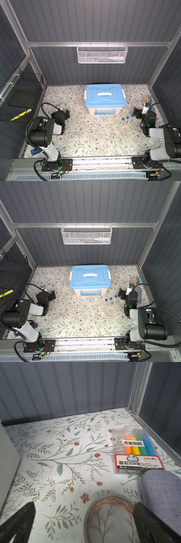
Robot self-check: advance 0.6in in gripper direction; still short of the grey woven pouch at (171, 503)? (Y/N) Y
How far left/right must the TCP travel to sit in line with the grey woven pouch at (171, 503)? 4.8in to the right
